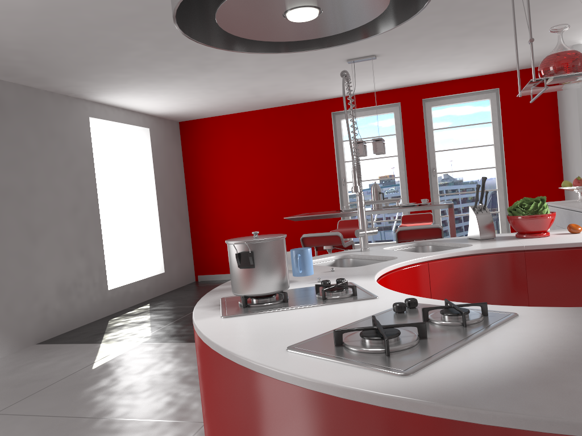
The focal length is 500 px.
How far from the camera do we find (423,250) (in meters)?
2.80

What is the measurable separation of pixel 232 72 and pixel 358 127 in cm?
260

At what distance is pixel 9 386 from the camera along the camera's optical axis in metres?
3.76

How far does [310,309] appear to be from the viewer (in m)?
1.40

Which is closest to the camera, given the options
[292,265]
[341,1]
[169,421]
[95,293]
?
[341,1]

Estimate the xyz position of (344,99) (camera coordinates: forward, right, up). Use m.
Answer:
(2.41, 0.26, 0.57)

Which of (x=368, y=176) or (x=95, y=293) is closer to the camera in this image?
(x=95, y=293)

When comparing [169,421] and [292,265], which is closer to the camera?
[292,265]

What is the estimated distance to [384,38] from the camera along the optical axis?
471 cm

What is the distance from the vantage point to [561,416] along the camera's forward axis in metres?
0.64

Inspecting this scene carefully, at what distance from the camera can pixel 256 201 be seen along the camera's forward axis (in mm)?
7844

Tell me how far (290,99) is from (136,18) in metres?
3.71

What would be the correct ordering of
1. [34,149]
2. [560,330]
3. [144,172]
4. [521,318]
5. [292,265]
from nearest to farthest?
[560,330]
[521,318]
[292,265]
[34,149]
[144,172]

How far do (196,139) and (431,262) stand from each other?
251 inches

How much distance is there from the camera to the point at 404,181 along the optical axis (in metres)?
7.29

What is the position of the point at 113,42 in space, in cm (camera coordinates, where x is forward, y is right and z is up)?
(412, -145, 143)

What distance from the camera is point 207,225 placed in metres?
8.11

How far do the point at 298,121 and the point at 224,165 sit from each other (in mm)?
1371

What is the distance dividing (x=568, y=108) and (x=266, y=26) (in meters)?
5.86

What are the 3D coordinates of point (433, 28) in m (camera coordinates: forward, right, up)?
(4.54, 1.28, 1.71)

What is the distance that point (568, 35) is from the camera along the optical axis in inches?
206

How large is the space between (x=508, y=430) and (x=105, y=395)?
10.6 ft

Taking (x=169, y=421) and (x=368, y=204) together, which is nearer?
(x=368, y=204)
